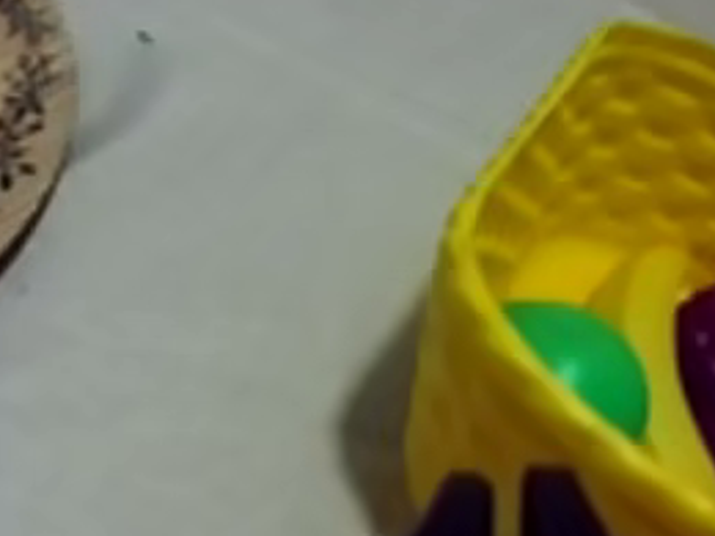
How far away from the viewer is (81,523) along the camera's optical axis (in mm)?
294

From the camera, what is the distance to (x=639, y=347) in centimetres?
36.6

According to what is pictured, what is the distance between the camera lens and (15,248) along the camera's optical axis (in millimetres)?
352

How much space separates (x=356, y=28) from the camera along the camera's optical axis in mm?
501

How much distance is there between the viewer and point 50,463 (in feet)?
1.00

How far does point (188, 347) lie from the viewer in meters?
0.35

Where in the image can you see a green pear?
[581,361]

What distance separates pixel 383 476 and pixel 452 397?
0.07 meters

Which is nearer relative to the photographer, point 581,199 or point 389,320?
point 389,320

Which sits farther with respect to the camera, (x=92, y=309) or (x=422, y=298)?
(x=422, y=298)

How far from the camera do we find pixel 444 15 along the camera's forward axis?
0.54 metres

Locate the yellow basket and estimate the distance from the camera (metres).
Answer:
[702,67], 0.387 metres

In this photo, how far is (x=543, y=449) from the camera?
25.2 cm

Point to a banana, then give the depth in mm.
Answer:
(661, 300), 389 mm

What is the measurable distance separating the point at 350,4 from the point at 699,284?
219 mm

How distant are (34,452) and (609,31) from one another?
0.779ft

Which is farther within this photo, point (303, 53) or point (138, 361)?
point (303, 53)

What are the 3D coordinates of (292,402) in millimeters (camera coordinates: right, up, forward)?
(-21, -44, 349)

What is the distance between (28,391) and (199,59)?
184 mm

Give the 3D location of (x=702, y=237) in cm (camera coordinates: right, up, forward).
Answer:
(14.1, 1.2, 42.3)
